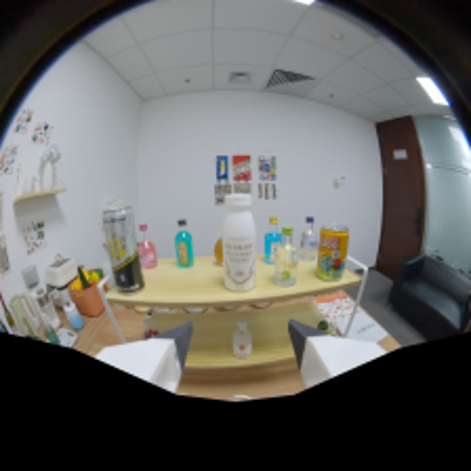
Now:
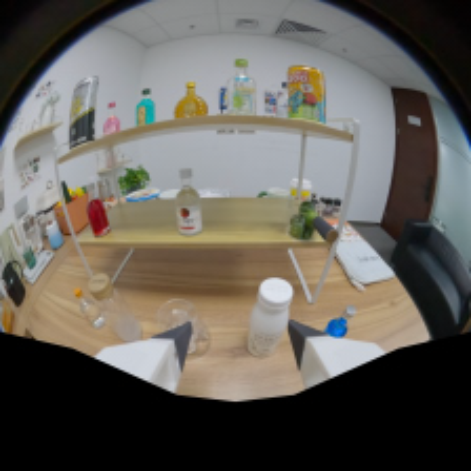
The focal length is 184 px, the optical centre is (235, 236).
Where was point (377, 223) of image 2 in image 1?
[372, 267]
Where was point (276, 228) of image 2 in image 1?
hidden
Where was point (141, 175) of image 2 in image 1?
hidden
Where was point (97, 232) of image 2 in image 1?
hidden
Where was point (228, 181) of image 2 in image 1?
hidden
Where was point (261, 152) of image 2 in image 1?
[258, 220]
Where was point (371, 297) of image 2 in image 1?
hidden
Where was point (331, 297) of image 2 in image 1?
hidden
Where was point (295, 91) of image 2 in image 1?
[326, 255]
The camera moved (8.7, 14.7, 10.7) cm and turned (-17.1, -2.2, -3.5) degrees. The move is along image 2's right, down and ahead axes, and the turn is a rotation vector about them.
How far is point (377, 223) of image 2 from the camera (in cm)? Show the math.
Same point in image 1: (372, 267)
Lens distortion: too large to triangulate
Depth by eye ≈ 237.8 cm
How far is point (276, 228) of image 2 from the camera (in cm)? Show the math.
Same point in image 1: hidden, so can't triangulate
Depth by eye ≈ 30.2 cm
